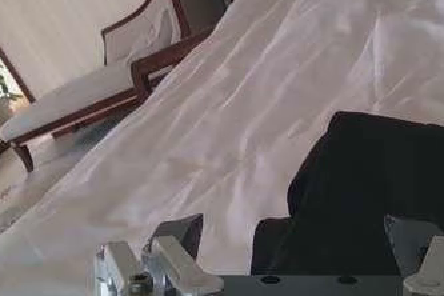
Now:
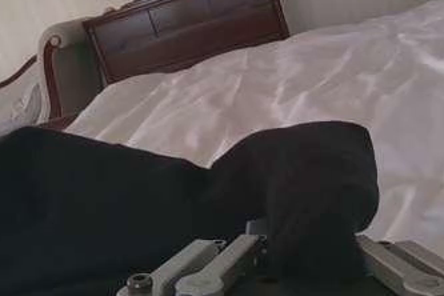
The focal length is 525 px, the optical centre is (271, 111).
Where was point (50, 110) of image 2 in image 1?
[180, 30]
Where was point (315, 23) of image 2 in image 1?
out of view
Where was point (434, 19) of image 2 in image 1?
out of view
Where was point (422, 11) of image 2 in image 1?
out of view
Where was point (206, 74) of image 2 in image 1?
out of view
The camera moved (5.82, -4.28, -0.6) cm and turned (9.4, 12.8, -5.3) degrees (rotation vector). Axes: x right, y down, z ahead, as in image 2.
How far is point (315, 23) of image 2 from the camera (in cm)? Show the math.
Same point in image 1: out of view, so can't triangulate
Depth by eye: about 357.3 cm
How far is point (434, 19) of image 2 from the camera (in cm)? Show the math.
Same point in image 1: out of view, so can't triangulate
Depth by eye: about 136.2 cm
